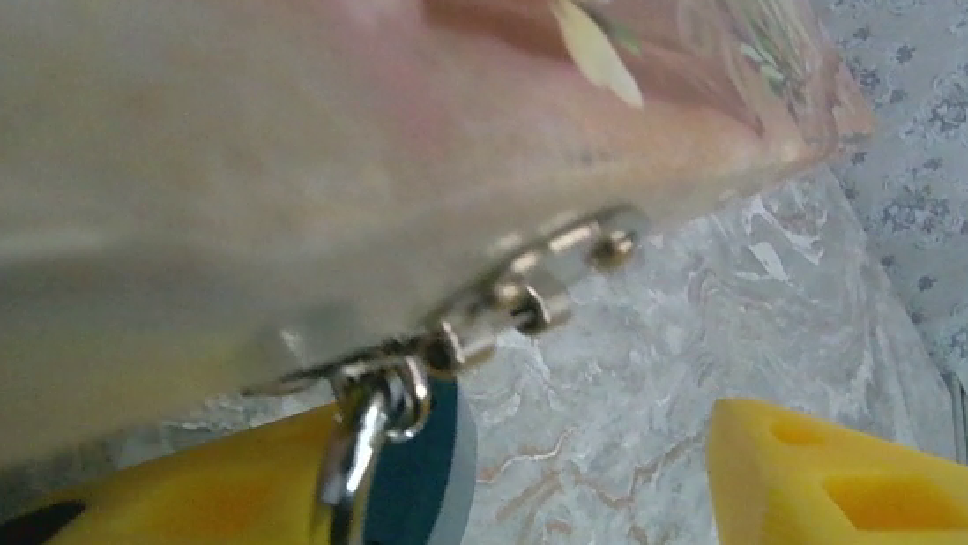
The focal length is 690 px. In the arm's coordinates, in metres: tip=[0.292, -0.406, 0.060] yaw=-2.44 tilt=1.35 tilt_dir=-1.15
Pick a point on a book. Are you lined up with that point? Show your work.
Book: at (316, 16)
Where the gripper would land if lowered vertically: (337, 495)
Error right in the image ≈ -0.059 m
Error up in the image ≈ 0.005 m
Image right, in the arm's axes = (cos(yaw), sin(yaw)) = (cos(-2.44), sin(-2.44)) = (-0.764, -0.645)
Image up, in the arm's axes = (-sin(yaw), cos(yaw)) = (0.645, -0.764)
Move = error right × image right + error up × image up = -0.059 × (-0.764, -0.645) + 0.005 × (0.645, -0.764) = (0.048, 0.034) m
New position = tip + move = (0.292, -0.406) + (0.048, 0.034) = (0.340, -0.372) m
Length of the move = √(0.048² + 0.034²) = 0.059 m
Lined up (within 0.02 m)? 0.059 ≥ 0.02, so no
